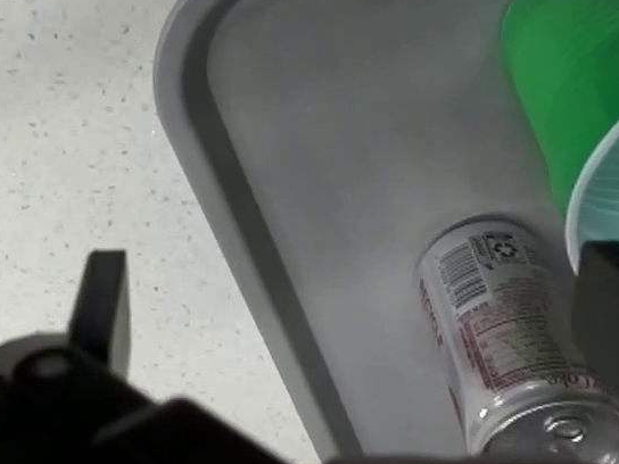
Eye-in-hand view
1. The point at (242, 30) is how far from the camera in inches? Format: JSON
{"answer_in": 12.3}
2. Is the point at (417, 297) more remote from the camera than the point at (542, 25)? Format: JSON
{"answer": true}
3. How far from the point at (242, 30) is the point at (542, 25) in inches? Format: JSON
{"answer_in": 4.2}
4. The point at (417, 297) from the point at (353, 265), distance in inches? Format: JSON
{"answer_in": 1.5}
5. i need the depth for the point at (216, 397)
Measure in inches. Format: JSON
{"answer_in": 17.1}
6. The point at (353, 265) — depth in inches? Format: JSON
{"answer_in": 15.3}
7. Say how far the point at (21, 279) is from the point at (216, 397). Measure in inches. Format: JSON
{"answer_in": 4.8}
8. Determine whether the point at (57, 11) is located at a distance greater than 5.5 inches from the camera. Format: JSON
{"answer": true}
